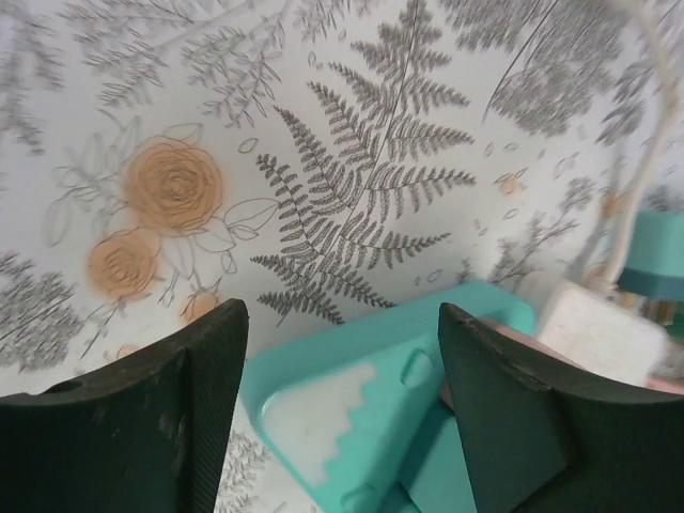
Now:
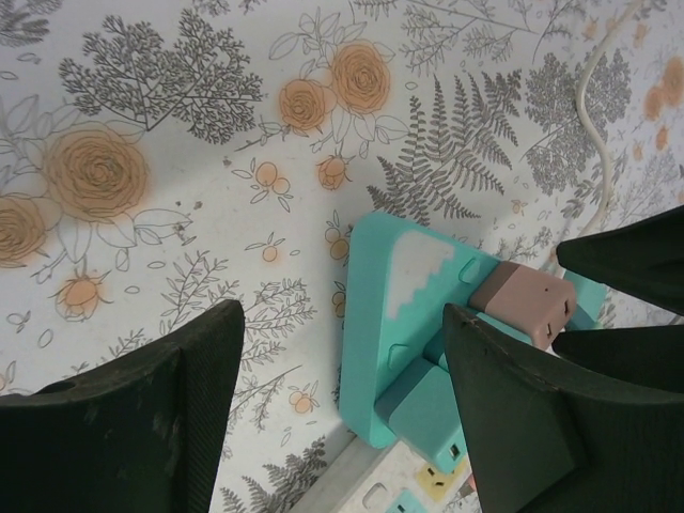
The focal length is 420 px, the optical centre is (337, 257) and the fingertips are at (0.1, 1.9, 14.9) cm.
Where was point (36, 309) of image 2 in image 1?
out of view
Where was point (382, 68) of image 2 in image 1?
[194, 155]
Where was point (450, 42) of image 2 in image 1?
[275, 44]
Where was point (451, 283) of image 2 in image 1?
[394, 396]
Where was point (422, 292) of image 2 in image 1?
[350, 432]
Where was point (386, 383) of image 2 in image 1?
out of view
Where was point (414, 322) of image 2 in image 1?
[359, 462]
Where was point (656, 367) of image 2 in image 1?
out of view
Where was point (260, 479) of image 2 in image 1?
out of view
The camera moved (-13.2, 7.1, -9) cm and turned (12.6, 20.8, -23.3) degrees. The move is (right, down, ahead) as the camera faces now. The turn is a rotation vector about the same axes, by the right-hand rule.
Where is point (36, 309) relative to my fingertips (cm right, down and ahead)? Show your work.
Same point in image 1: out of view, so can't triangulate
Depth by eye ≈ 17.9 cm
Right of the camera ≈ -13.0 cm
Down from the camera ≈ 2.2 cm
From the fingertips = (right, down, depth) - fingertips = (-13.0, 2.2, 17.9) - (0.1, 1.9, 14.9) = (-13.1, 0.3, 3.0) cm
Between the fingers? no
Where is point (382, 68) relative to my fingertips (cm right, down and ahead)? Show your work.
Same point in image 1: (194, 155)
Lens distortion: small
Corrected for the turn = (194, 155) rotated by (-12.6, -20.8, 23.3) degrees = (53, 149)
Parallax in x = 53 - 382 = -329 px
Pixels from centre = 53 - 337 = -284 px
Depth = (focal length · move right - pixels from centre · move ahead) / parallax = (420 · (-13.2) - (-284) · (-9)) / (-329) = (-5544 - 2556) / (-329) = -8100 / (-329) = 24.6 cm
Right of the camera = (x - centre x) · depth / focal length = (382 - 337) · 24.6 / 420 = 2.6 cm
Down from the camera = (y - centre y) · depth / focal length = (68 - 257) · 24.6 / 420 = -11.1 cm
From the fingertips = (right, down, depth) - fingertips = (2.6, -11.1, 24.6) - (0.1, 1.9, 14.9) = (2.5, -13.0, 9.7) cm
Between the fingers? no
